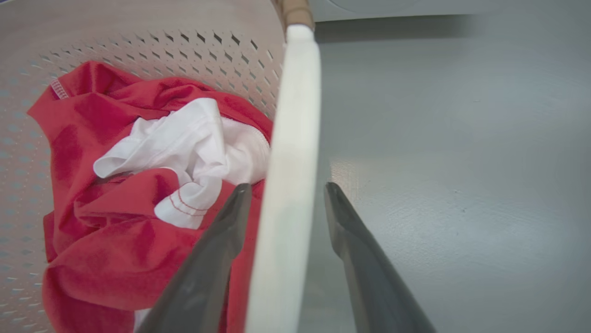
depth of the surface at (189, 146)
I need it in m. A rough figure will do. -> approximately 0.14 meters
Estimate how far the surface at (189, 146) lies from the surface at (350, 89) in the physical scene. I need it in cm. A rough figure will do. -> approximately 17 centimeters
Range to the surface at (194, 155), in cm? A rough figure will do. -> approximately 15 centimeters
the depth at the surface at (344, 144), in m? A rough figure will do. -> approximately 0.22 meters
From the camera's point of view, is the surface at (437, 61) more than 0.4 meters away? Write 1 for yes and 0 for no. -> 0
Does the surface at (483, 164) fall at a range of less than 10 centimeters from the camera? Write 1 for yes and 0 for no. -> 0
